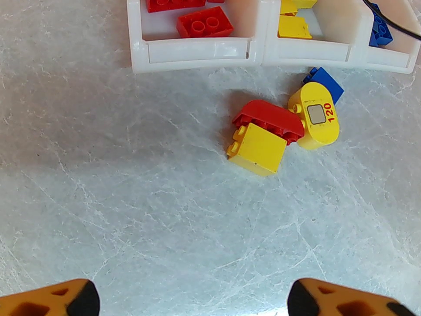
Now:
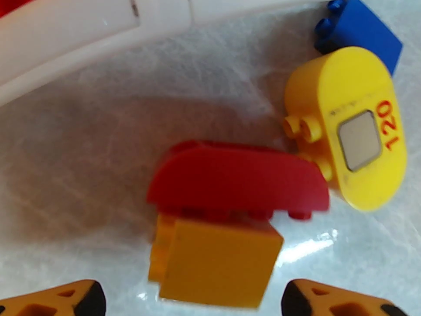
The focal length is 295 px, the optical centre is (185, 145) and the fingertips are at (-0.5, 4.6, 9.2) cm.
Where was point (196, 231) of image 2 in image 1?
[256, 128]
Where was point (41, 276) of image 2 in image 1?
[161, 159]
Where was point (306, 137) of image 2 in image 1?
[296, 111]
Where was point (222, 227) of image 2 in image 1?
[266, 130]
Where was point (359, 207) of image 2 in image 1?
[317, 140]
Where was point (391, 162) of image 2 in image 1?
[331, 126]
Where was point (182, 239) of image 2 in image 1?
[251, 129]
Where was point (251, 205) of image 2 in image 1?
[277, 125]
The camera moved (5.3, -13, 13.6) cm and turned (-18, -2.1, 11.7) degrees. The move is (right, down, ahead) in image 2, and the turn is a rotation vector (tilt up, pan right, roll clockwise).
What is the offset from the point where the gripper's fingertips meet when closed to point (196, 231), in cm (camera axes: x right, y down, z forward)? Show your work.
Match in image 1: (256, 128)
Lens distortion: small
With the camera's turn undone = (256, 128) rotated by (18, 2.1, -11.7) degrees = (258, 13)
Shift in y = 13 - 231 = -218 px
Pixels from centre = 13 - 145 = -132 px
Depth = (focal length * move down - pixels from centre * move ahead) / shift = (295 * (-13) - (-132) * 13.6) / (-218) = (-3835 - (-1795.2)) / (-218) = -2039.8 / (-218) = 9.4 cm
Right of the camera = (x - centre x) * depth / focal length = (196 - 185) * 9.4 / 295 = 0.4 cm
Down from the camera = (y - centre y) * depth / focal length = (231 - 145) * 9.4 / 295 = 2.7 cm
From the fingertips = (right, down, depth) - fingertips = (0.4, 2.7, 9.4) - (-0.5, 4.6, 9.2) = (0.9, -1.9, 0.2) cm
Between the fingers? maybe
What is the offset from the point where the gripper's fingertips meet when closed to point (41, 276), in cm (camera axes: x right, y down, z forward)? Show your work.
Match in image 1: (161, 159)
Lens distortion: too large to triangulate
Depth ≈ 12.1 cm
Right of the camera ≈ -7.2 cm
Down from the camera ≈ 6.5 cm
From the fingertips = (right, down, depth) - fingertips = (-7.2, 6.5, 12.1) - (-0.5, 4.6, 9.2) = (-6.7, 1.9, 2.9) cm
Between the fingers? no
